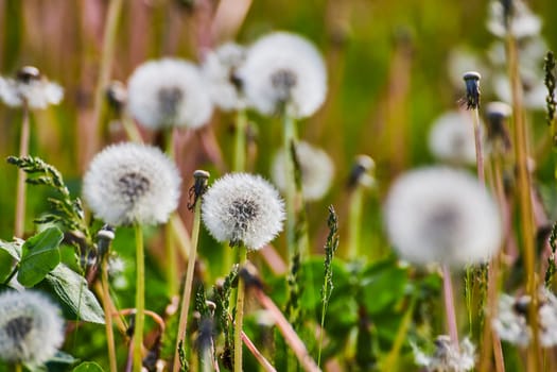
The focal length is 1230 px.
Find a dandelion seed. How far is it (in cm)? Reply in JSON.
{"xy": [441, 218], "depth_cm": 44.2}
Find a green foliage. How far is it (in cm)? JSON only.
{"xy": [39, 256], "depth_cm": 51.6}
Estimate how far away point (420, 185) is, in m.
0.446
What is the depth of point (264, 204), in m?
0.518
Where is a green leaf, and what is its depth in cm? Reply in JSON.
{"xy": [74, 294], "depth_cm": 53.9}
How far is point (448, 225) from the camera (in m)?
0.440
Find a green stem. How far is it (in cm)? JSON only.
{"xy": [21, 174], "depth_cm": 62.8}
